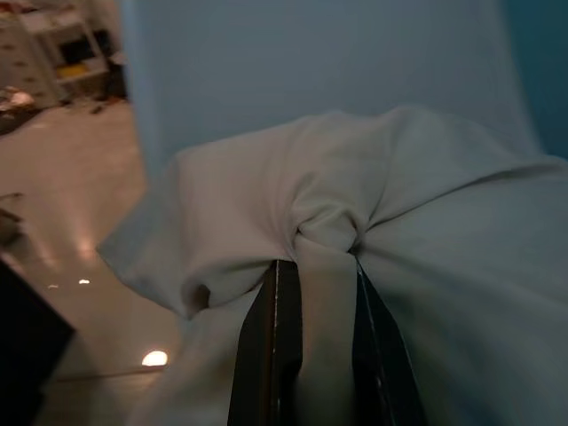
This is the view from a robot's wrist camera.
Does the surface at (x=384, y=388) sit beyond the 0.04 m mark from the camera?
yep

